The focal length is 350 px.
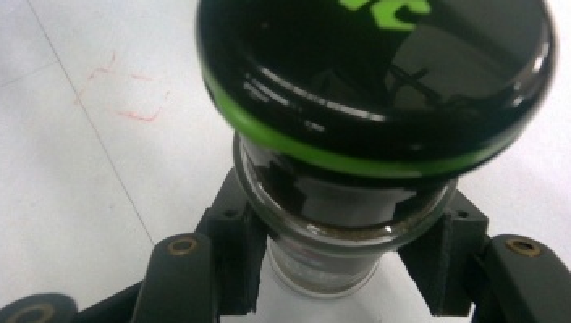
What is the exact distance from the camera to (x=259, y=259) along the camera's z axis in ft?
0.27

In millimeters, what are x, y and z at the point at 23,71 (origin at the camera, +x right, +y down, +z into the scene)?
(-132, -45, 183)

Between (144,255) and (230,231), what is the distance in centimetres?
8.0

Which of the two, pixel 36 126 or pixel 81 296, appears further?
pixel 36 126

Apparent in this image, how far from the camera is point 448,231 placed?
0.07 meters

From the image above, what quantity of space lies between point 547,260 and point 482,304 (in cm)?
1.4

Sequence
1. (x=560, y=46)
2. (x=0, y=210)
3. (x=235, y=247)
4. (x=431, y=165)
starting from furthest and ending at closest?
(x=560, y=46) > (x=0, y=210) > (x=235, y=247) > (x=431, y=165)

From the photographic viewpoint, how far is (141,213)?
0.14 metres

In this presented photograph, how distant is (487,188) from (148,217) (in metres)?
0.14

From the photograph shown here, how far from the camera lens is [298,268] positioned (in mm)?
90

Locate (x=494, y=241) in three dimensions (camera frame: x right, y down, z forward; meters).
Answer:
(0.041, 0.016, 0.066)

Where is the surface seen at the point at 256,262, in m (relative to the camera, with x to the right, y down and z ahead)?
(-0.006, 0.022, 0.078)

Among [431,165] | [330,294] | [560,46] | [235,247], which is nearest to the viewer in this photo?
[431,165]

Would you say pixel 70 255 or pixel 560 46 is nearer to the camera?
pixel 70 255

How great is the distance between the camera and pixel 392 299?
0.405 ft

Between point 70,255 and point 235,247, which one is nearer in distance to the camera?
point 235,247

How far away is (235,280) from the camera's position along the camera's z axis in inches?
2.85

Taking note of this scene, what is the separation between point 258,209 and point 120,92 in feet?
0.45

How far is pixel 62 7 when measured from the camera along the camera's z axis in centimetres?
20.4

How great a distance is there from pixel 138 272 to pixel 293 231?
9.3cm

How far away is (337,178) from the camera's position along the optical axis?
1.72 inches

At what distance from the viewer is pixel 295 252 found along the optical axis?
76mm
